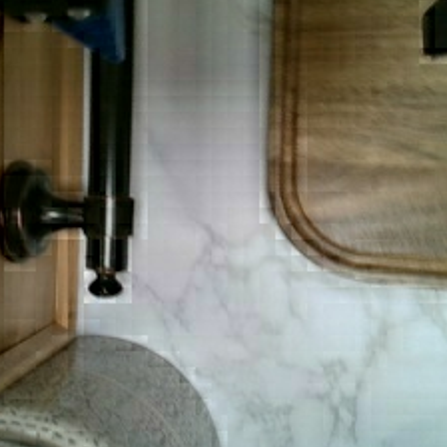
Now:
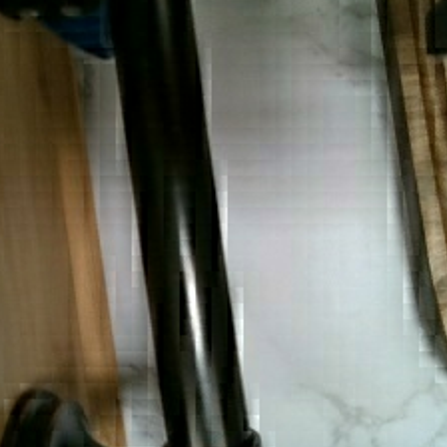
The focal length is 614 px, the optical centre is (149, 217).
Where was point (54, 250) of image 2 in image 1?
[49, 100]
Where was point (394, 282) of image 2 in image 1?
[254, 161]
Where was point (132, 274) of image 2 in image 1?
hidden
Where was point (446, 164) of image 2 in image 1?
[291, 90]
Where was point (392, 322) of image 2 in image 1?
[249, 186]
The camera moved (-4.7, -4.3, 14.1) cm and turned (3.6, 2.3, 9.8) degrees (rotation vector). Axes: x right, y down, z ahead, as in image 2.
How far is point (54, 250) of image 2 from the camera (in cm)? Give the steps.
Match in image 1: (49, 100)
Lens distortion: small
Corrected for the turn = (49, 100) rotated by (-3.6, -2.3, -9.8) degrees = (9, 159)
Disparity in y = 159 − 250 = -91 px
Pixels from centre = 159 − 217 = -58 px
Depth = (focal length × move down − pixels from centre × move ahead) / disparity = (614 × (-4.3) − (-58) × 14.1) / (-91) = (-2640.2 − (-817.8)) / (-91) = -1822.4 / (-91) = 20.0 cm
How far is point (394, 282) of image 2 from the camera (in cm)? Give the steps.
Match in image 1: (254, 161)
Lens distortion: small
Corrected for the turn = (254, 161) rotated by (-3.6, -2.3, -9.8) degrees = (221, 185)
Disparity in x = 221 − 394 = -173 px
Pixels from centre = 221 − 149 = 72 px
Depth = (focal length × move right − pixels from centre × move ahead) / disparity = (614 × (-4.7) − 72 × 14.1) / (-173) = (-2885.8 − 1015.2) / (-173) = -3901 / (-173) = 22.5 cm
